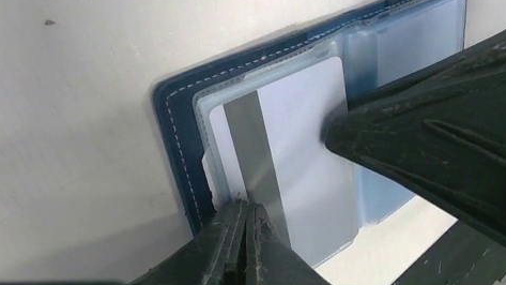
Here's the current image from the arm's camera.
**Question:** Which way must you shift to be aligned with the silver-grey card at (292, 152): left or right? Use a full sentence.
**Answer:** Aligning the TCP with the silver-grey card at (292, 152) requires a shift to the right.

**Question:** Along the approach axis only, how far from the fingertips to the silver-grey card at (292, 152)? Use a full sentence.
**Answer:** Only counting the approach direction, the silver-grey card at (292, 152) is forward of the fingertip plane by 2.0 centimetres.

